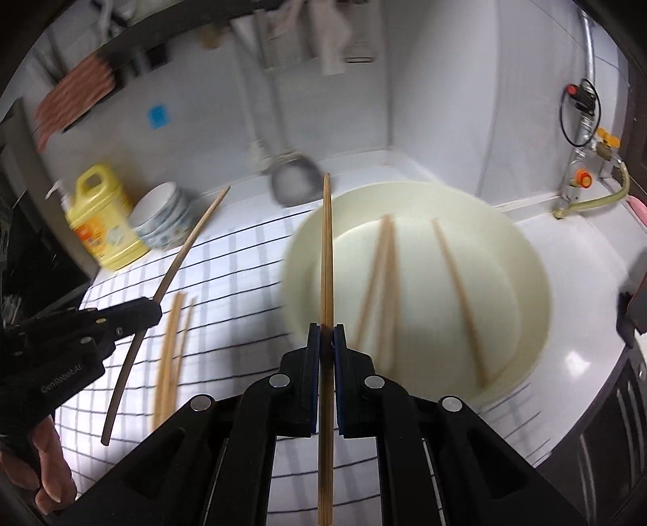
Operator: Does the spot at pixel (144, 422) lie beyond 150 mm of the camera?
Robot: Yes.
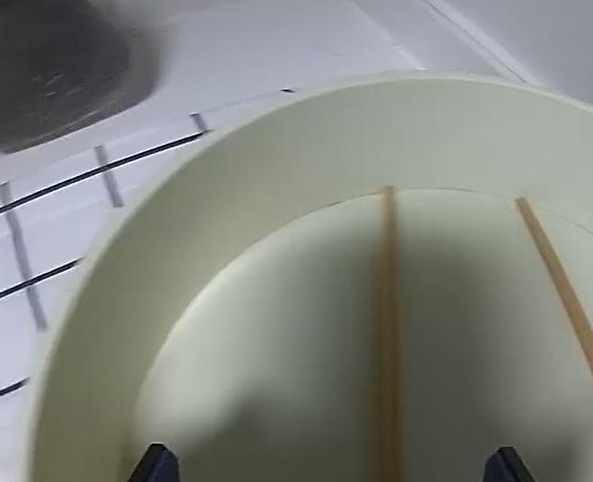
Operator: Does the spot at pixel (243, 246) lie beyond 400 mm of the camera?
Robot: No.
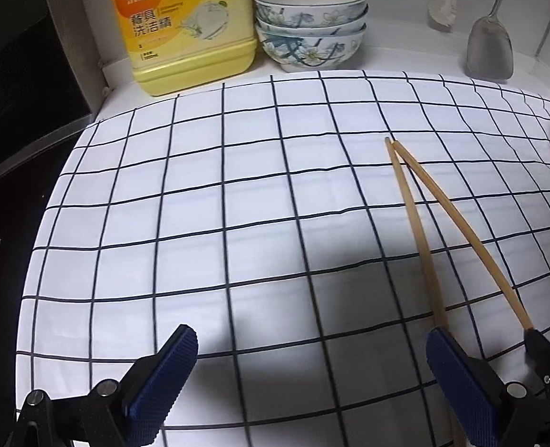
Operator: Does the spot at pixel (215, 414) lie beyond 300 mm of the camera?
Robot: No.
